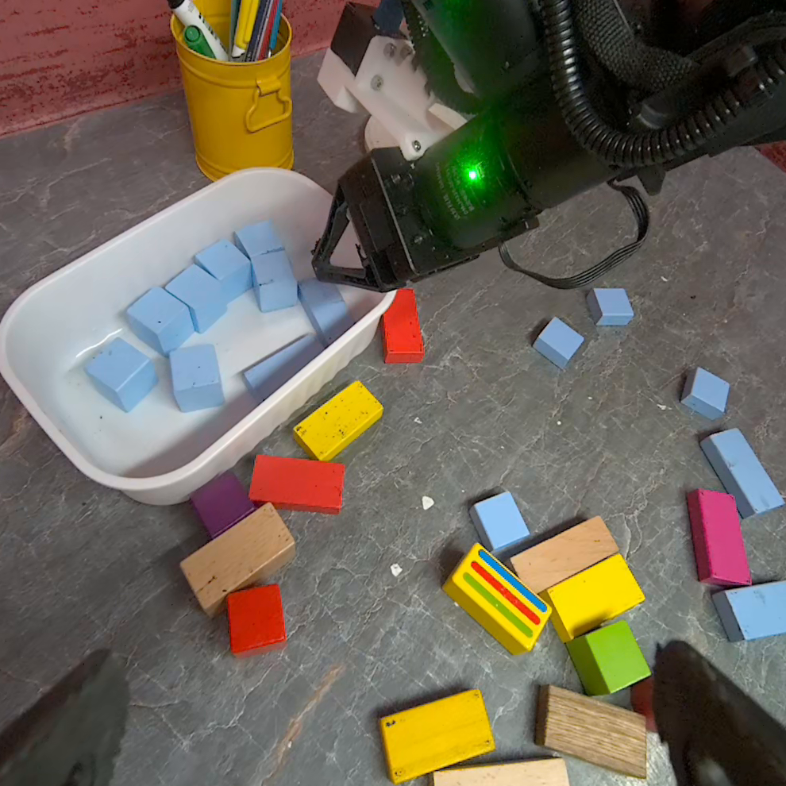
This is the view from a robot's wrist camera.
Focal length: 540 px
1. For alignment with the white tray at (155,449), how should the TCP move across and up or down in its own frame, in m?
To center the white tray at (155,449) on the tool axis, the gripper moves 0.159 m left and 0.122 m down.
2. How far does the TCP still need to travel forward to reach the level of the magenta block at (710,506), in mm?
Looks like 237 mm.
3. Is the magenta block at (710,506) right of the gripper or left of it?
Hmm, right.
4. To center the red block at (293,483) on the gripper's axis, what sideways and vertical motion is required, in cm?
The sideways and vertical offset from the gripper's axis to the red block at (293,483) is 6.4 cm left and 13.4 cm down.
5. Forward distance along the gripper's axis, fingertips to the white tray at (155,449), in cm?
Something like 23.7 cm.
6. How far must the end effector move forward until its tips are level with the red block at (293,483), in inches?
Around 8.6 in to go.
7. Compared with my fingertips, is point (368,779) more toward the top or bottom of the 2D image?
Point (368,779) is nearer the bottom of the 2D image than the fingertips.
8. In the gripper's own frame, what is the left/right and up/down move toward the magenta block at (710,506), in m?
Move the gripper 0.229 m right and 0.168 m down.
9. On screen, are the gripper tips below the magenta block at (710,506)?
Yes.
